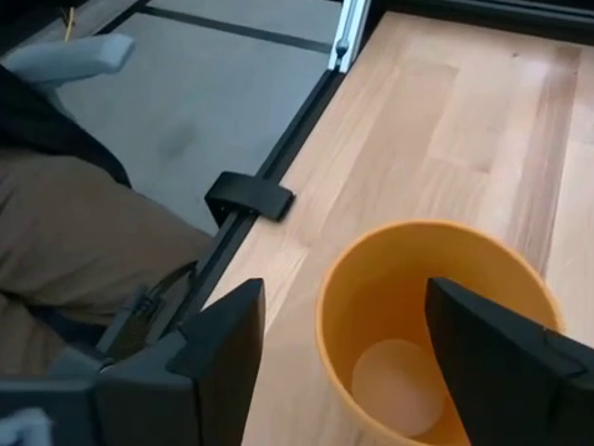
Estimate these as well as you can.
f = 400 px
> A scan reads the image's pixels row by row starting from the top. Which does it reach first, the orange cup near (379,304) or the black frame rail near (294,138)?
the black frame rail
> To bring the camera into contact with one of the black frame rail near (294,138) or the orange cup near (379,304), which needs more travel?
the black frame rail
